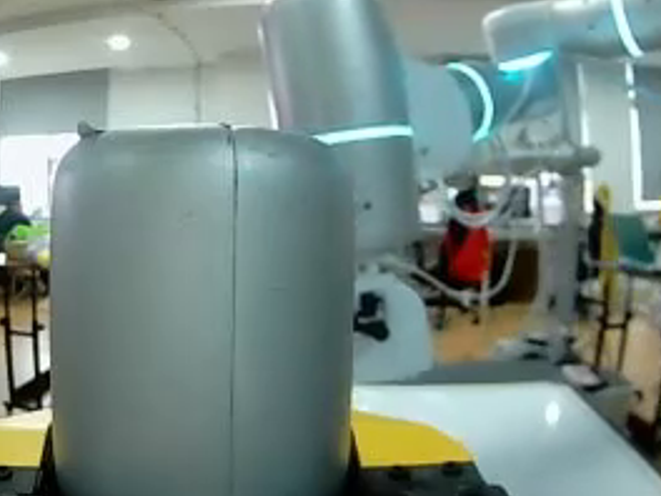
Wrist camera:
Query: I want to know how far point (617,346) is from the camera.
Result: Its depth is about 294.6 cm.
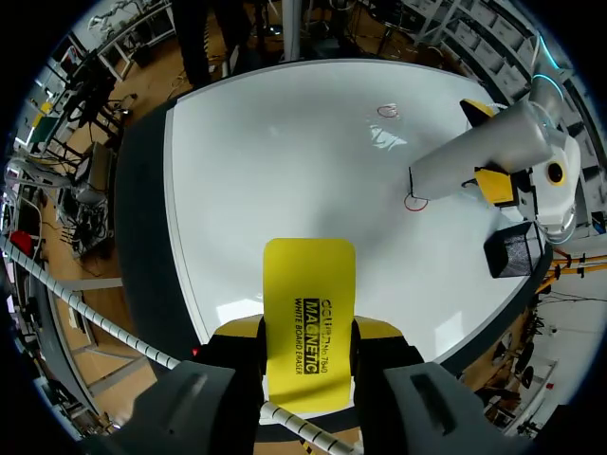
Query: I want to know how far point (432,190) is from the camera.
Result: Its depth is about 20.9 cm.
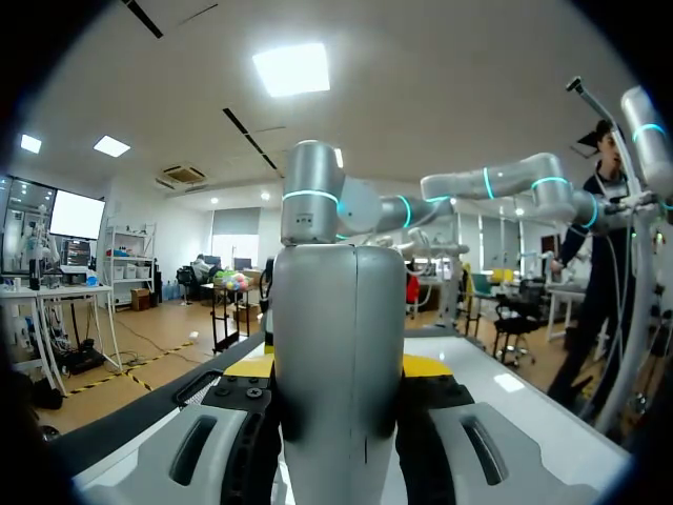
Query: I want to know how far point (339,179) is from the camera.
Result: Its depth is about 38.4 cm.
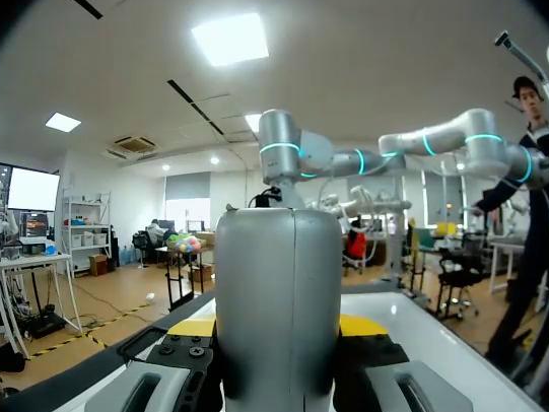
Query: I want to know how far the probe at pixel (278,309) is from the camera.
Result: Its depth is about 6.7 cm.
